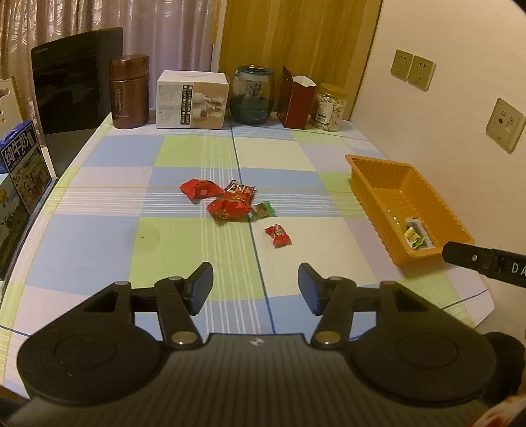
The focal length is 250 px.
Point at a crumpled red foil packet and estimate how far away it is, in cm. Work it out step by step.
Position in the image: (199, 189)
Edges: (181, 192), (218, 185)
Size in pixels = sqrt((218 - 181)^2 + (192 - 185)^2) = 38 px
Physical size ≈ 6.6 cm
Distance = focal length * physical size / size in pixels = 250 * 6.6 / 38 = 43.4 cm
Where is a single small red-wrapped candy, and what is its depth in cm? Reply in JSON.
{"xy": [278, 235], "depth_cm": 36.5}
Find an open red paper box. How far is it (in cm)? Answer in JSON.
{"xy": [296, 99], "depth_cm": 64.3}
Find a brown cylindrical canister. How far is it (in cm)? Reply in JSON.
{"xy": [129, 92], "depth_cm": 52.3}
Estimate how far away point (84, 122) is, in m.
0.73
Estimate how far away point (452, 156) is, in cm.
44.4
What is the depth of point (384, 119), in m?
0.68
